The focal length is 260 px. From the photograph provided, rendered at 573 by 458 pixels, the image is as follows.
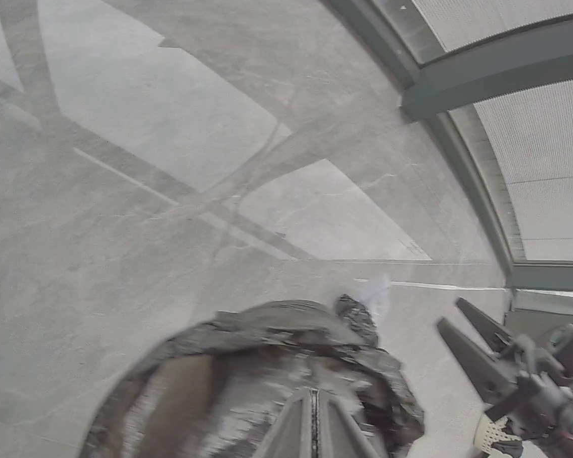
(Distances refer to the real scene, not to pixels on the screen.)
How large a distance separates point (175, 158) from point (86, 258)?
0.523ft

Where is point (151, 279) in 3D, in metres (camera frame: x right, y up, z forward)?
(-0.163, -0.058, 0.291)

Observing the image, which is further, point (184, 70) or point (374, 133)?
point (374, 133)

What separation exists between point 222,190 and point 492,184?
1.087m

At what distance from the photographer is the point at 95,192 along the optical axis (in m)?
0.264

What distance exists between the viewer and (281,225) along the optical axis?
40.2cm

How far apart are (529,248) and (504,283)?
32.1 centimetres

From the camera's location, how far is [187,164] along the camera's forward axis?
328 mm

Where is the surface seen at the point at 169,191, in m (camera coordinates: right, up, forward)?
(-0.146, 0.049, 0.313)

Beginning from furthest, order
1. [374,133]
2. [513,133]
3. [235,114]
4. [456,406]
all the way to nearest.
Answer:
[456,406], [513,133], [374,133], [235,114]

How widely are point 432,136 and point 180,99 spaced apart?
742 millimetres

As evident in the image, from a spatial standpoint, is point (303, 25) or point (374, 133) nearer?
point (303, 25)

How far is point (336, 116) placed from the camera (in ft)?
1.611

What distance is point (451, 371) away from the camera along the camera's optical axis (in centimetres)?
76.3

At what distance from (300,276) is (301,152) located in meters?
0.206

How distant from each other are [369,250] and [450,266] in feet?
1.490

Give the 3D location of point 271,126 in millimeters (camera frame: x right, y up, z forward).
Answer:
(-26, 162, 404)

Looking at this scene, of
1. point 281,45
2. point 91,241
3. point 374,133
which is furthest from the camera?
point 374,133

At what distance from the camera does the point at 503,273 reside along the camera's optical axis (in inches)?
51.89

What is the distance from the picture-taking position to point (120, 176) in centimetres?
28.1

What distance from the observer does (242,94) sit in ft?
1.246

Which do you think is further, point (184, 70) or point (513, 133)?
point (513, 133)

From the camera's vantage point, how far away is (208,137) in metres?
0.347
